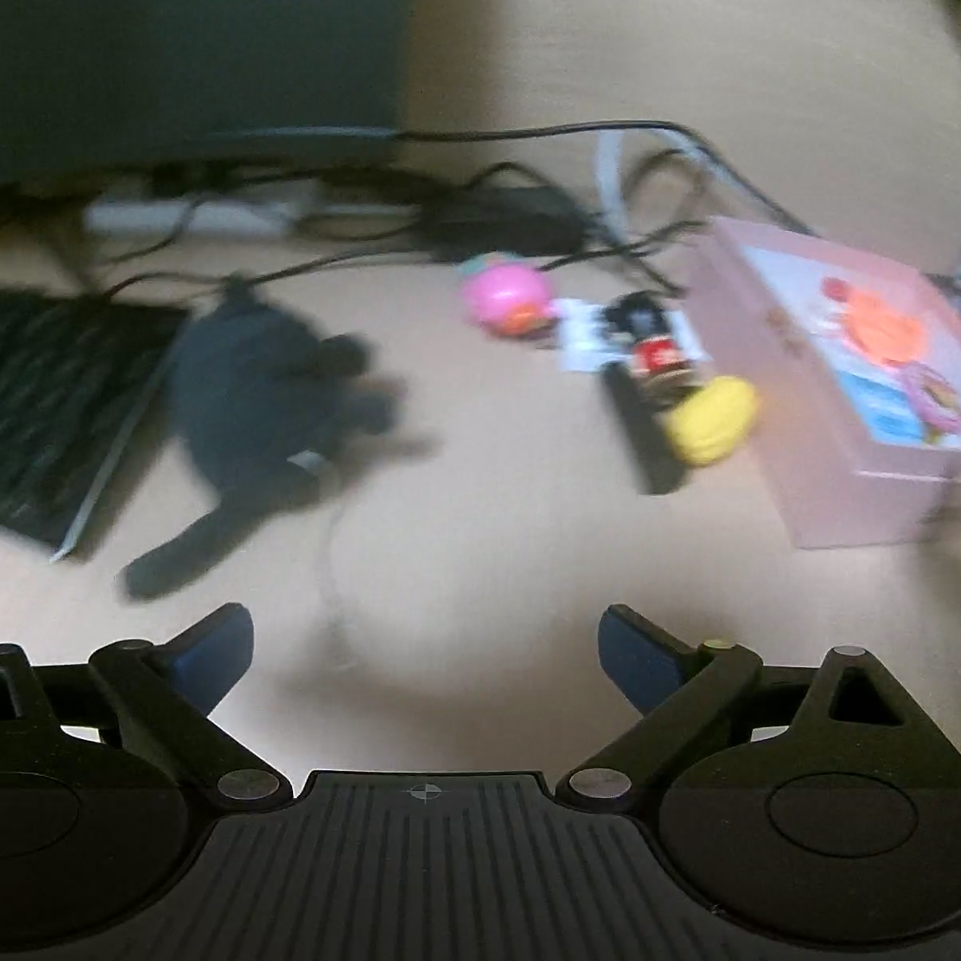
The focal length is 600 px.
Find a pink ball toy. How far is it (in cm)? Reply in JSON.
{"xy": [508, 294], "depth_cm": 29.9}
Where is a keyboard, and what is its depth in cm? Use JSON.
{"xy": [6, 405], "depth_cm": 22.2}
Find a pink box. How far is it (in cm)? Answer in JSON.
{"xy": [858, 470], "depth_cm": 19.3}
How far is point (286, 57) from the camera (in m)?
0.242
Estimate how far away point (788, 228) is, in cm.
35.8
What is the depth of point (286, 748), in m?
0.174
